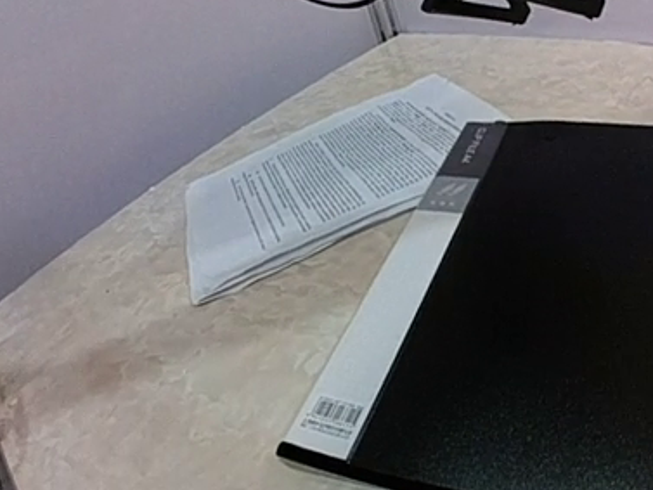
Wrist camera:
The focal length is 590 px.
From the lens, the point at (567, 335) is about 28.9 centimeters away.
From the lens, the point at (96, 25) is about 63.6 centimeters away.
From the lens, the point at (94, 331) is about 46.6 centimeters away.
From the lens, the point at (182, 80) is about 73.0 centimeters away.
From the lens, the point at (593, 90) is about 50.6 centimeters away.
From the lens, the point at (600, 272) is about 31.6 centimeters away.
